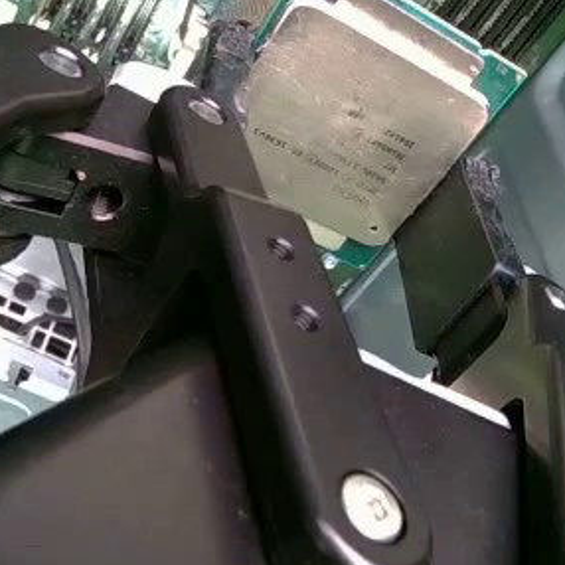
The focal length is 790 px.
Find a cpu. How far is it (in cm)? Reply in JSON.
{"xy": [372, 119], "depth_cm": 14.3}
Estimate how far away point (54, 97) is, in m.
0.098
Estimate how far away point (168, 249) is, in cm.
9.9
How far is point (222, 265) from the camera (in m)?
0.085
